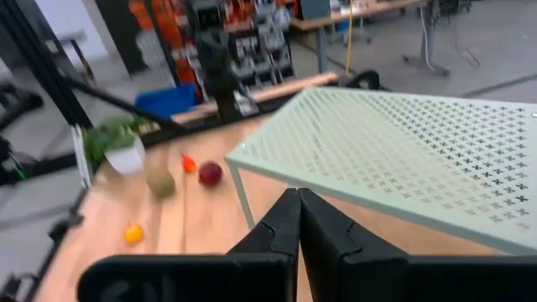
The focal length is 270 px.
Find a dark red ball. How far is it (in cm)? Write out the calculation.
Location: (211, 172)
Edges: (211, 161), (211, 186)
Apparent size = 186 - 161 = 25 px
Actual size ≈ 5.0 cm
Distance = focal length × actual size / apparent size = 270 × 5.0 / 25 = 54.0 cm
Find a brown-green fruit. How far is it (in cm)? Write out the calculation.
Location: (161, 181)
Edges: (156, 172), (167, 197)
Apparent size = √((167 - 156)² + (197 - 172)²) = 27 px
Actual size ≈ 5.6 cm
Distance = focal length × actual size / apparent size = 270 × 5.6 / 27 = 56.0 cm
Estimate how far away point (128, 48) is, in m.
3.974
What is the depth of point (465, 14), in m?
4.212
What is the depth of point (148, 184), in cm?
53.9
